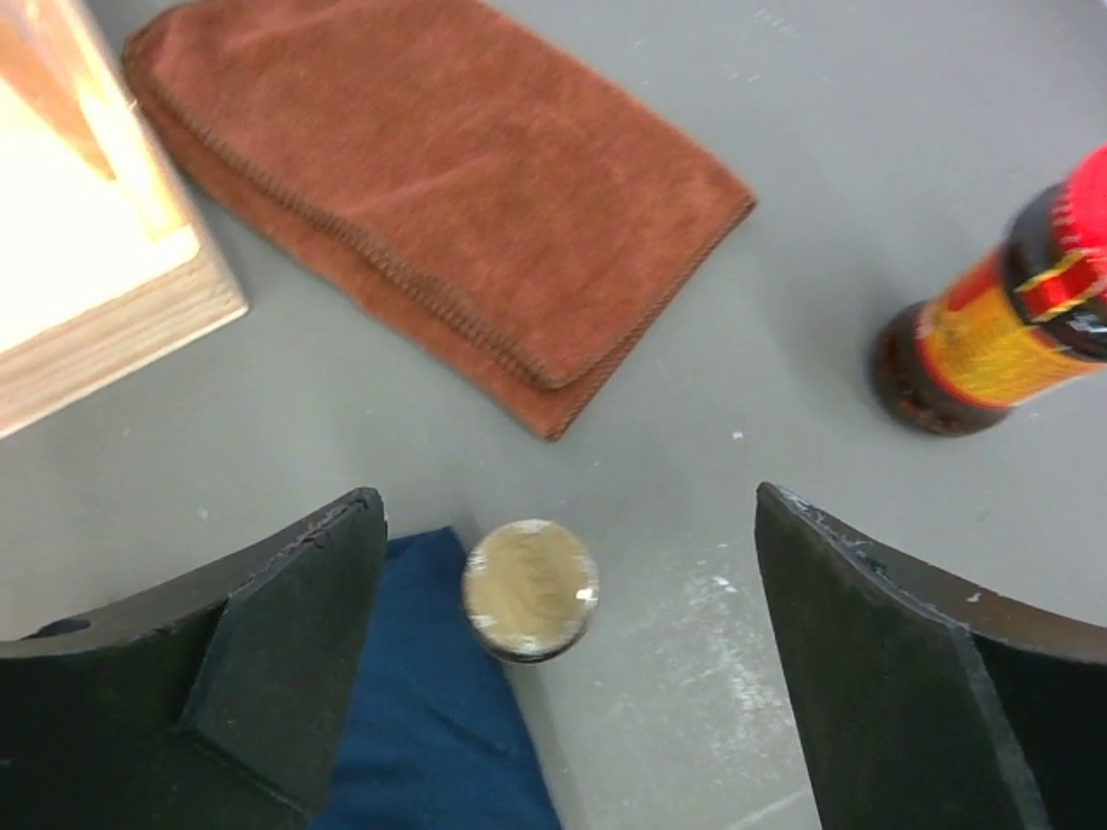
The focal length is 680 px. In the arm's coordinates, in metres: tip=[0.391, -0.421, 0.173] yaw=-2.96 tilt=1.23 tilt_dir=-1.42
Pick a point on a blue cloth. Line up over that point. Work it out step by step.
Blue cloth: at (436, 756)
Where the gripper would land: (539, 583)
Error right in the picture ≈ -0.037 m
Error up in the picture ≈ -0.064 m
Picture right, in the arm's axes = (cos(yaw), sin(yaw)) = (cos(-2.96), sin(-2.96)) = (-0.984, -0.181)
Picture up, in the arm's axes = (-sin(yaw), cos(yaw)) = (0.181, -0.984)
Move = error right × picture right + error up × picture up = -0.037 × (-0.984, -0.181) + (-0.064) × (0.181, -0.984) = (0.025, 0.070) m
Goal = tip + move = (0.391, -0.421) + (0.025, 0.070) = (0.416, -0.351) m
Length of the move = √(0.025² + 0.070²) = 0.074 m
Lined up already (within 0.02 m)? 0.074 ≥ 0.02, so no
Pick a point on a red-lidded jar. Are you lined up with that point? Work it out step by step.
Red-lidded jar: at (1016, 329)
Where the gripper would land: (539, 583)
Error right in the picture ≈ 0.163 m
Error up in the picture ≈ 0.077 m
Picture right, in the arm's axes = (cos(yaw), sin(yaw)) = (cos(-2.96), sin(-2.96)) = (-0.984, -0.181)
Picture up, in the arm's axes = (-sin(yaw), cos(yaw)) = (0.181, -0.984)
Move = error right × picture right + error up × picture up = 0.163 × (-0.984, -0.181) + 0.077 × (0.181, -0.984) = (-0.146, -0.105) m
Goal = tip + move = (0.391, -0.421) + (-0.146, -0.105) = (0.245, -0.526) m
Length of the move = √((-0.146)² + (-0.105)²) = 0.180 m
Lined up (within 0.02 m)? 0.180 ≥ 0.02, so no
